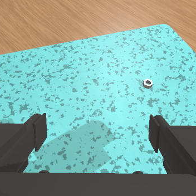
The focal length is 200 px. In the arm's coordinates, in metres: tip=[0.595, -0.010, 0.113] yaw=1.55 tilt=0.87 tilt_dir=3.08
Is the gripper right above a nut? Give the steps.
Nut: at (147, 82)
Where the gripper would land, going straight down: (96, 146)
Offset right in the picture ≈ 0.055 m
Offset up in the picture ≈ 0.076 m
Picture right, in the arm's axes = (cos(yaw), sin(yaw)) = (cos(1.55), sin(1.55)) = (0.021, 1.000)
Picture up, in the arm's axes = (-sin(yaw), cos(yaw)) = (-1.000, 0.021)
Move = offset right × picture right + offset up × picture up = 0.055 × (0.021, 1.000) + 0.076 × (-1.000, 0.021) = (-0.075, 0.057) m
New position = tip + move = (0.595, -0.010) + (-0.075, 0.057) = (0.520, 0.047) m
Length of the move = √((-0.075)² + 0.057²) = 0.094 m
Lined up (within 0.02 m)? 0.094 ≥ 0.02, so no
